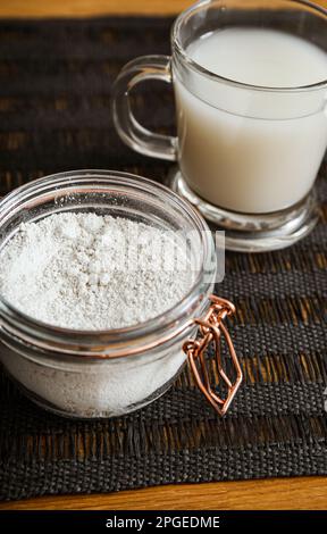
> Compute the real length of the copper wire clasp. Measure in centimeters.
5.2 centimeters
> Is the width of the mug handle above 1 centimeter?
yes
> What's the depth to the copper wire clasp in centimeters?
51.2 centimeters
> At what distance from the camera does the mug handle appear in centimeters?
64.2 centimeters
